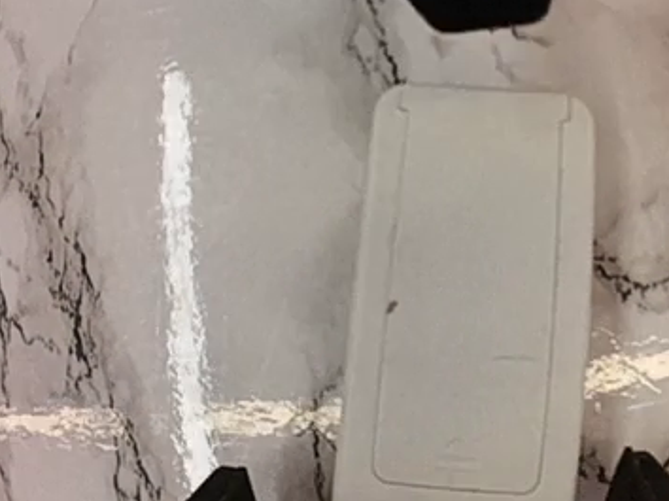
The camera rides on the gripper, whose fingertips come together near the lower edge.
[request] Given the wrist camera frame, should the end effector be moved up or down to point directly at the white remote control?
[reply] up
